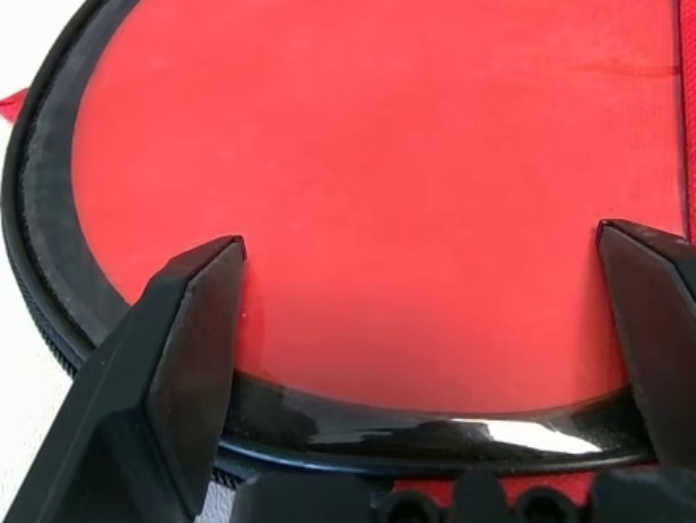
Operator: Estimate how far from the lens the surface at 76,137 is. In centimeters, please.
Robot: 16.2 cm
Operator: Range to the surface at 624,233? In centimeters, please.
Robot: 11.7 cm
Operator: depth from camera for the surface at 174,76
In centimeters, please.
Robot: 16.9 cm
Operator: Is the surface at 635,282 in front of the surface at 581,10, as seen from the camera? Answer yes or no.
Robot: Yes
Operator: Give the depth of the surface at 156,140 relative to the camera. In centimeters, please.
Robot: 16.0 cm
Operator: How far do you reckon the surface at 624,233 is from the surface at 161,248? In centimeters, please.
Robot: 9.8 cm
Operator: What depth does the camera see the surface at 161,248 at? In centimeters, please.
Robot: 14.2 cm
